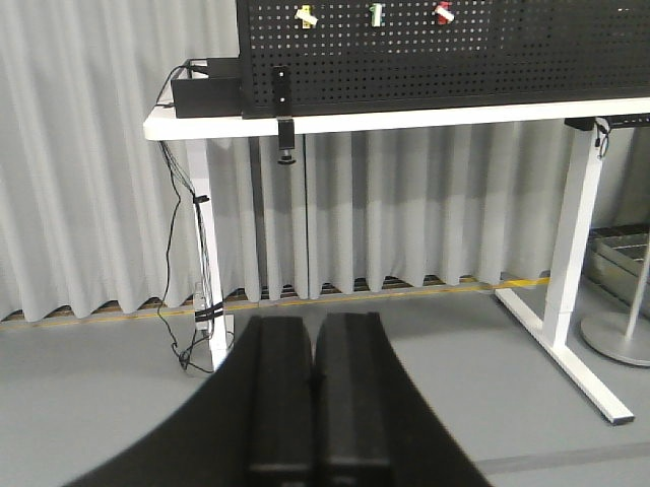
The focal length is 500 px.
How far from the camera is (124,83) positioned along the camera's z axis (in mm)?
1583

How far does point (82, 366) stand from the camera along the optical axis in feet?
5.246

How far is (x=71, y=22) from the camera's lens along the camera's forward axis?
1.453m

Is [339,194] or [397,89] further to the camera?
[339,194]

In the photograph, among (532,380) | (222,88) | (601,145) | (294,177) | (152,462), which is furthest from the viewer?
(294,177)

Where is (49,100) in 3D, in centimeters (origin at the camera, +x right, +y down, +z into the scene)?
(-81.8, -37.7, 155.8)

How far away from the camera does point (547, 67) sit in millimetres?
997

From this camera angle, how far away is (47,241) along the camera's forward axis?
1.748 m

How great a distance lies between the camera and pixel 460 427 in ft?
4.419

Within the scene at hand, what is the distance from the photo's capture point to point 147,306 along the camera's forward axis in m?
1.878

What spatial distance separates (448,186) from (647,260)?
2.149 feet

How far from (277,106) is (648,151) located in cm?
186.4

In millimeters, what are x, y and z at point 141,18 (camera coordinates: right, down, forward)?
(-521, -618, 1524)

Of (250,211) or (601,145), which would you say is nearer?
(601,145)

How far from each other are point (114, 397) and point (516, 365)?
4.004 ft

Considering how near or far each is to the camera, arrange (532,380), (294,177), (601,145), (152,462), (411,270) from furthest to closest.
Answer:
(411,270) → (294,177) → (532,380) → (601,145) → (152,462)

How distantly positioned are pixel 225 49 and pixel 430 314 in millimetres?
1166

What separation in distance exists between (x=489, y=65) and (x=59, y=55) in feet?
4.079

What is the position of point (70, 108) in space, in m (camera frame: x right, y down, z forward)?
(-0.766, -0.361, 1.586)

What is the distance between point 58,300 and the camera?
6.059ft

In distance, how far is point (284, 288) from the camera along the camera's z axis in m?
1.935

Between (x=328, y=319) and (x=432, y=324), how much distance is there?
1756mm

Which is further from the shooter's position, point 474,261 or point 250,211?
point 474,261
